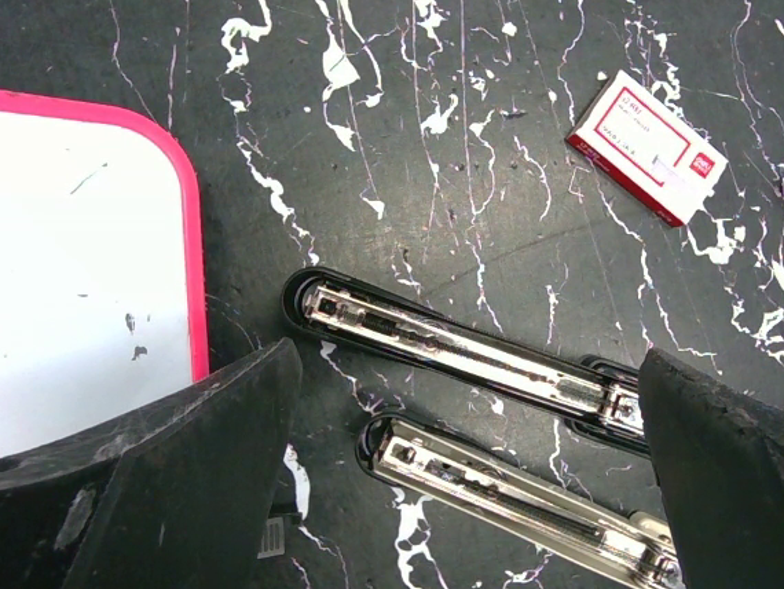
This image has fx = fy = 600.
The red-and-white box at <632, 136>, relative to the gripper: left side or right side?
Right
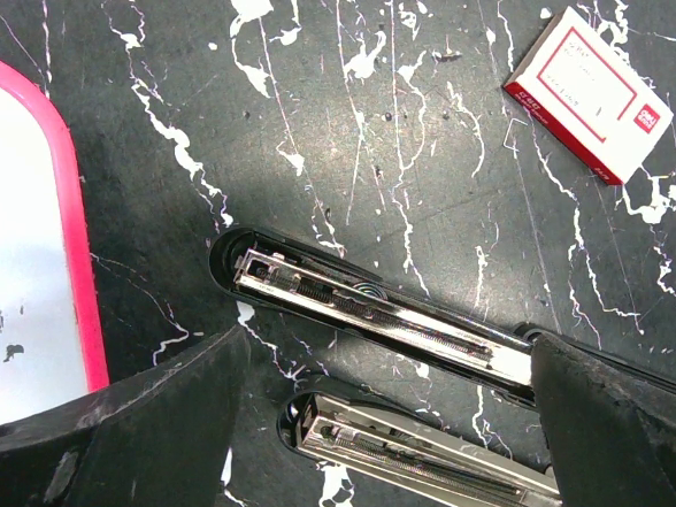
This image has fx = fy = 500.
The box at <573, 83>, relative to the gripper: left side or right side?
Right
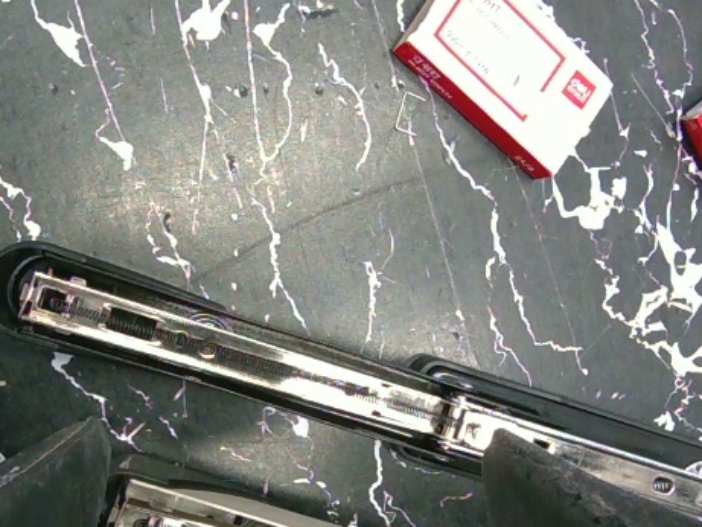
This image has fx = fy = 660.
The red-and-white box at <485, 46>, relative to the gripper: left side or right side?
Right
